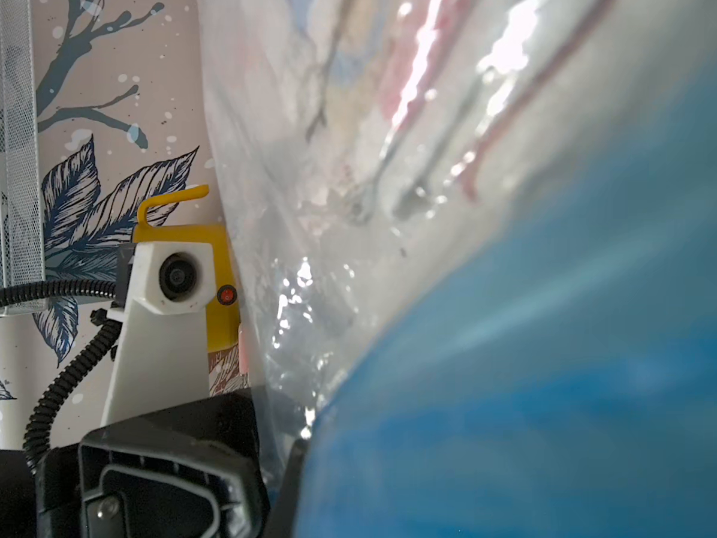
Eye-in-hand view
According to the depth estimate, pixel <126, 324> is 17 centimeters from the camera.
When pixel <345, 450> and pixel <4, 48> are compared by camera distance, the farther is pixel <4, 48>.
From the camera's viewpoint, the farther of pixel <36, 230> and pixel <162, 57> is pixel <162, 57>.
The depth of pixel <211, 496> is 11 centimeters.
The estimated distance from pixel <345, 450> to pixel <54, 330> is 64 centimeters.
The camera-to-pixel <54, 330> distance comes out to 58 centimeters.
